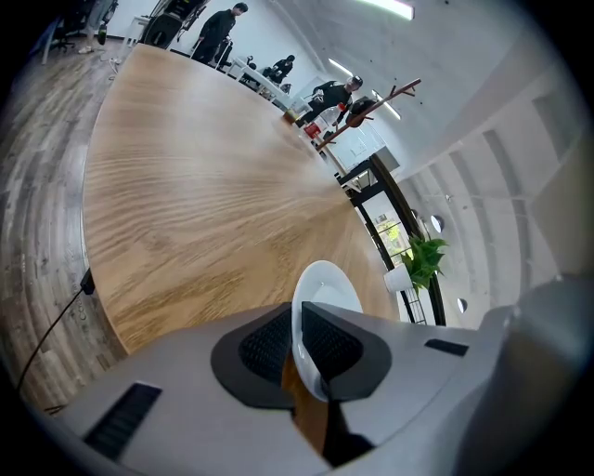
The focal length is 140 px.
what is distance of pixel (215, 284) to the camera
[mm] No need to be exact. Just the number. 78
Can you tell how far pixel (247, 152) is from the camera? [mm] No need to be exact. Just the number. 173
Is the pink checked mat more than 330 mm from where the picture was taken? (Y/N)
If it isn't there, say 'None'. None
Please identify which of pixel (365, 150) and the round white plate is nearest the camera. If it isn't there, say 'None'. round white plate
